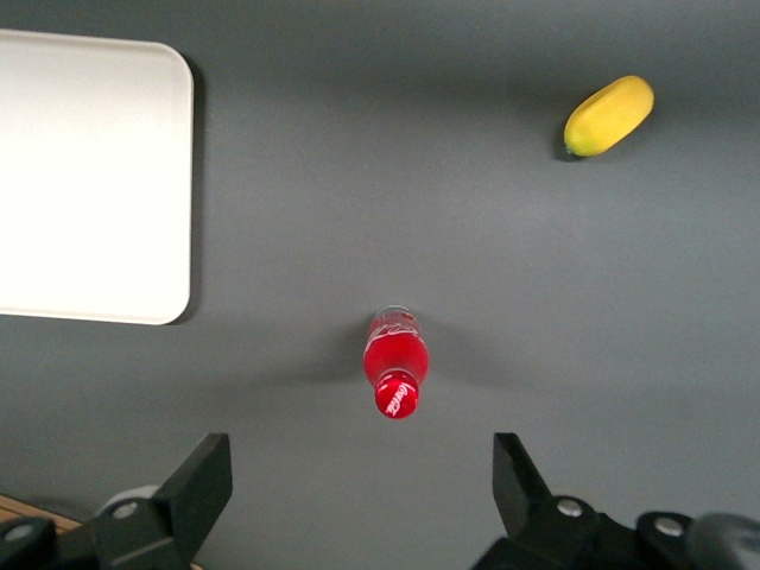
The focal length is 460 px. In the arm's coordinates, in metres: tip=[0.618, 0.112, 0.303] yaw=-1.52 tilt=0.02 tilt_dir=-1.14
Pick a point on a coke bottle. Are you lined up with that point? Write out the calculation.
Coke bottle: at (396, 361)
Spot straight below the gripper: (372, 301)
Error right in the picture ≈ 0.018 m
Error up in the picture ≈ -0.019 m
Picture right, in the arm's axes = (cos(yaw), sin(yaw)) = (cos(-1.52), sin(-1.52)) = (0.051, -0.999)
Picture up, in the arm's axes = (-sin(yaw), cos(yaw)) = (0.999, 0.051)
Move = error right · picture right + error up · picture up = 0.018 · (0.051, -0.999) + (-0.019) · (0.999, 0.051) = (-0.018, -0.019) m
Target = tip + move = (0.618, 0.112) + (-0.018, -0.019) = (0.600, 0.093) m
Length of the move = √((-0.018)² + (-0.019)²) = 0.026 m
Lined up (within 0.02 m)? 0.026 ≥ 0.02, so no
